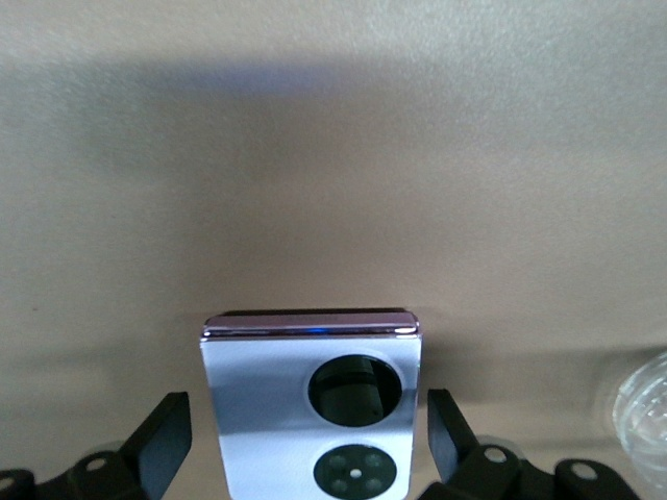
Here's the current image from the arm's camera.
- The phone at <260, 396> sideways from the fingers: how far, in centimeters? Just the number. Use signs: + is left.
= 1.5
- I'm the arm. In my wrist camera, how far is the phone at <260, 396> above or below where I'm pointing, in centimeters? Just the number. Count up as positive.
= 1.4
